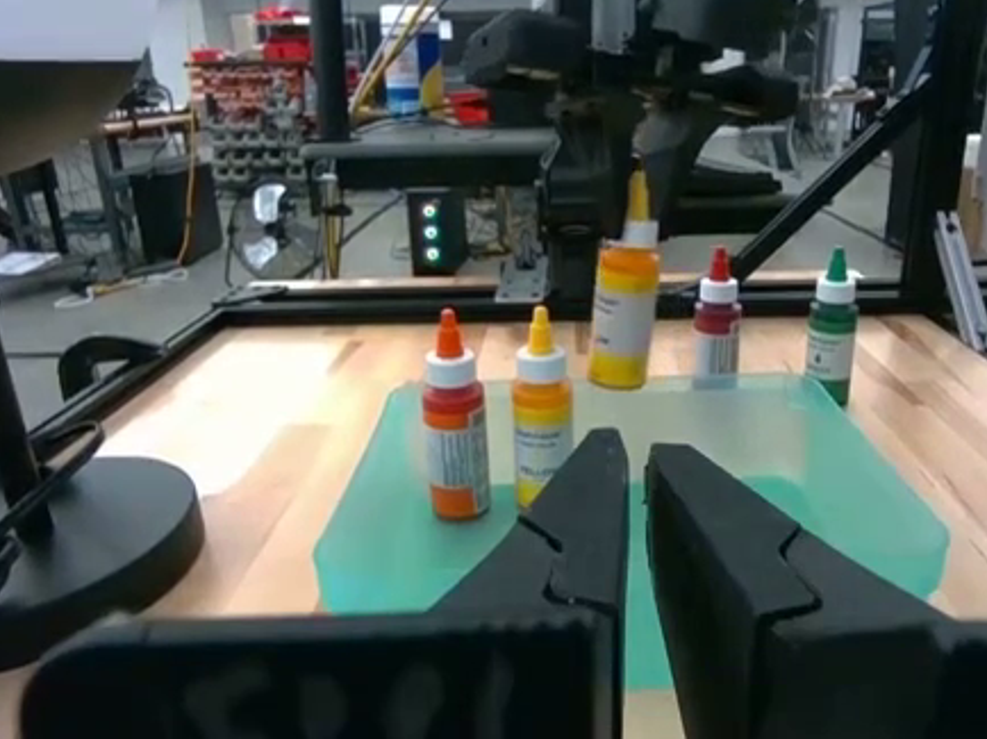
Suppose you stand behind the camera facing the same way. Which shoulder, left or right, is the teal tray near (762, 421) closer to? right
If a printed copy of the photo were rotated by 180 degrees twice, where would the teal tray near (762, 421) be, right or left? right
